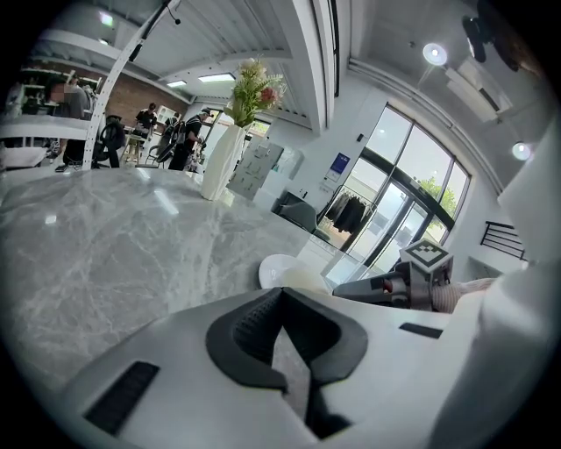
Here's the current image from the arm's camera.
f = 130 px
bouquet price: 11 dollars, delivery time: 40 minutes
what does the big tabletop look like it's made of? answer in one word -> marble
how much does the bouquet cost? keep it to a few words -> 11 dollars
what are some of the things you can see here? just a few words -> flowers in a vase, a plate, people, hanging clothes, windows
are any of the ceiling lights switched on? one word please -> yes
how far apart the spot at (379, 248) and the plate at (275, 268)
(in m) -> They're about 3.85 m apart.
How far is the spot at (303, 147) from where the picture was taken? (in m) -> It's roughly 2.94 m from the lens.
